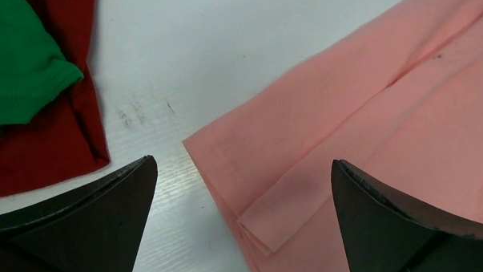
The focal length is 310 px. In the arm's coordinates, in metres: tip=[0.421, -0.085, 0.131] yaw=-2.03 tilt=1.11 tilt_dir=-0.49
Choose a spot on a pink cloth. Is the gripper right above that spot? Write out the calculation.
Pink cloth: pixel (408, 100)
Spot straight below the gripper: (238, 178)
Offset right in the picture ≈ 0.150 m
Offset up in the picture ≈ 0.071 m
Picture right, in the arm's axes = (cos(yaw), sin(yaw)) = (cos(-2.03), sin(-2.03)) = (-0.443, -0.896)
Picture up, in the arm's axes = (-sin(yaw), cos(yaw)) = (0.896, -0.443)
Move = offset right * picture right + offset up * picture up = 0.150 * (-0.443, -0.896) + 0.071 * (0.896, -0.443) = (-0.003, -0.166) m
Target = tip + move = (0.421, -0.085) + (-0.003, -0.166) = (0.418, -0.251) m
Distance to move = sqrt((-0.003)^2 + (-0.166)^2) = 0.166 m
Lined up (within 0.02 m)? 0.166 >= 0.02, so no
